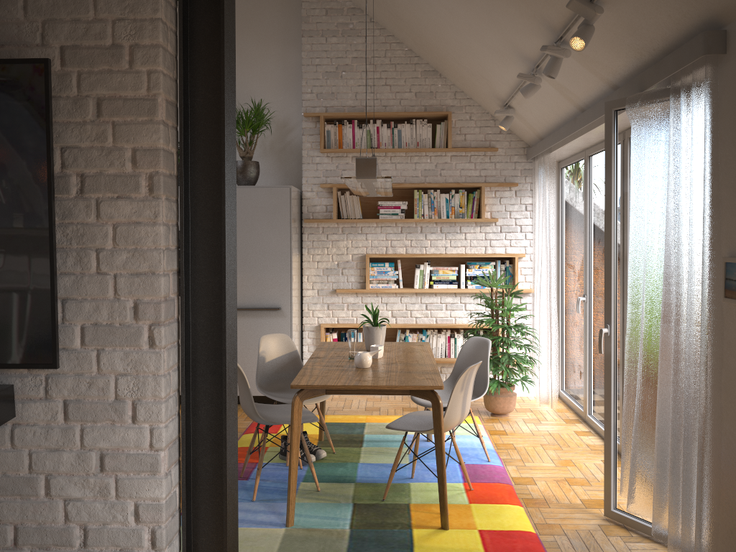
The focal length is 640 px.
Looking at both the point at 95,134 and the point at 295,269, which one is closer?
the point at 95,134

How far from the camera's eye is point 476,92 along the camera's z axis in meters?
5.85

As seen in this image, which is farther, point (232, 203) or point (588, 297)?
point (588, 297)

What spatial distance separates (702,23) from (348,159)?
386cm

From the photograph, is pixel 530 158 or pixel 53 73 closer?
pixel 53 73

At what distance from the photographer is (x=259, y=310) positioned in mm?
5757

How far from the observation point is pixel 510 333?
514cm

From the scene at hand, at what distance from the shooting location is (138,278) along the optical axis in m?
1.79

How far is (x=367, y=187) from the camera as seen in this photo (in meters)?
3.81

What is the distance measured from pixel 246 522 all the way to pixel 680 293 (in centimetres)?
245

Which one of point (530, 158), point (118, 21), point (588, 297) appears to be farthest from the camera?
point (530, 158)

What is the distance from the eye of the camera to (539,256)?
5.69 m

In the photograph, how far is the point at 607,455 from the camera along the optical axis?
3.42 meters

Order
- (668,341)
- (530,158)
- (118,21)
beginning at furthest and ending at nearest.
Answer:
(530,158)
(668,341)
(118,21)

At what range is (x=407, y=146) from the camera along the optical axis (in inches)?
245

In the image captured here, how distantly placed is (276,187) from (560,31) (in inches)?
115

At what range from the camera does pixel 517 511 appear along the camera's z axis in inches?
138

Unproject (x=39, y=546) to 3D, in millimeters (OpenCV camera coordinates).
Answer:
(-934, 848, 1813)

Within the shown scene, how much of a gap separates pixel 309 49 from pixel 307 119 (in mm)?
677

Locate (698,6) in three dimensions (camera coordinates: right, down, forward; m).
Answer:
(1.36, -0.99, 2.61)

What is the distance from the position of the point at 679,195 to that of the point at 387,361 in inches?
75.6

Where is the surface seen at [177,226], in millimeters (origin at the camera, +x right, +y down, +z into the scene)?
(-571, -67, 1913)

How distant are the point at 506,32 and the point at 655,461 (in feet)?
9.02
